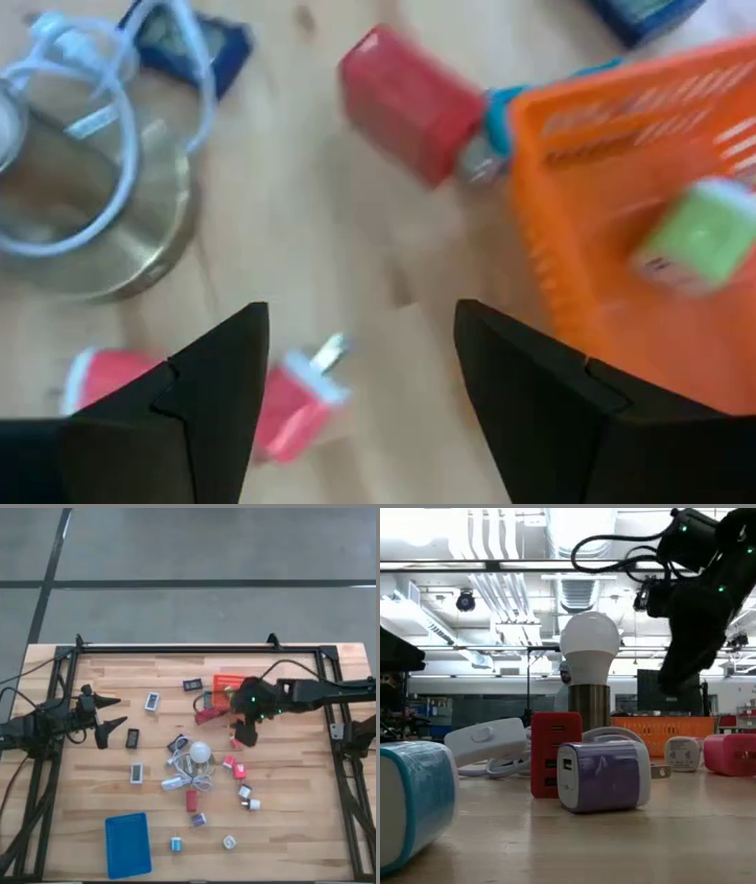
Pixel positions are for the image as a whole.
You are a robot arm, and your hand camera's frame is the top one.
Q: Distance from the jaw tips to the green-and-white charger @ x=705, y=234 along the approach axis, in centimeters?
A: 6.3cm forward.
Q: find the forward offset of the red block @ x=409, y=97 from the fingertips along the tool axis
[centimeters]
A: About 9.0cm, forward only.
Q: In the gripper's frame of reference, is the green-and-white charger @ x=705, y=234 up or down from the jaws' axis, and how much, in centimeters?
A: Estimate: 0.2cm up.
Q: does the gripper need to shift left to line up with the green-and-white charger @ x=705, y=234
A: nope
Q: Looking through the wrist camera, do I go up or down to face the red block @ x=409, y=97 head-on?
A: I'd say up.
